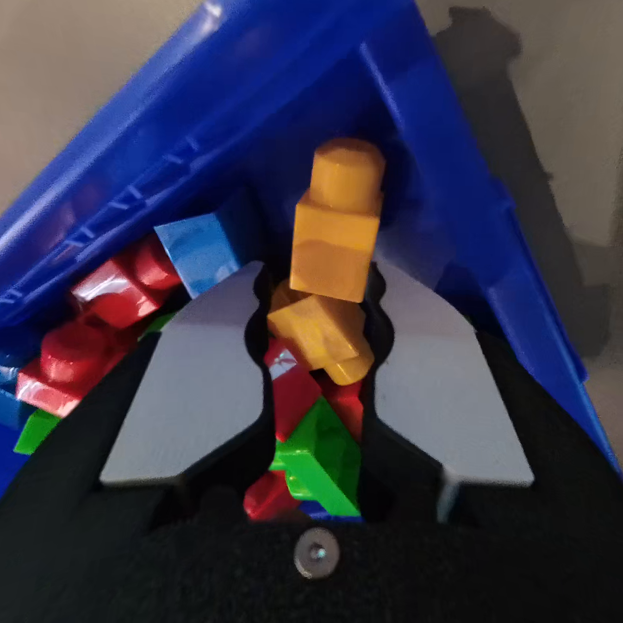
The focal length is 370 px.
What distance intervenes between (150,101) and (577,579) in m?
0.093

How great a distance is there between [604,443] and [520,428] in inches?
4.46

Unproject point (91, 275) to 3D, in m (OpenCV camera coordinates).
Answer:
(-0.103, -0.018, 0.178)

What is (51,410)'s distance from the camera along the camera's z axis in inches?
7.61

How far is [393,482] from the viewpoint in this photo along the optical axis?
0.244 feet

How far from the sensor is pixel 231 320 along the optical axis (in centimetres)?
9.8

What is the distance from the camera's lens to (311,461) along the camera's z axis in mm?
176

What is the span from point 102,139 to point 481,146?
131 mm

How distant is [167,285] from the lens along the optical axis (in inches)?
7.07

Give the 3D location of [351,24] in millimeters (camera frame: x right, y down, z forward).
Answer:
(9, -62, 76)

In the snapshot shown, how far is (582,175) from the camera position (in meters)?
0.137

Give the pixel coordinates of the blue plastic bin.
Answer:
[186,157]

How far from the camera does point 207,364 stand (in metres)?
0.085

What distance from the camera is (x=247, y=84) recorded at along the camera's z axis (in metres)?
0.074
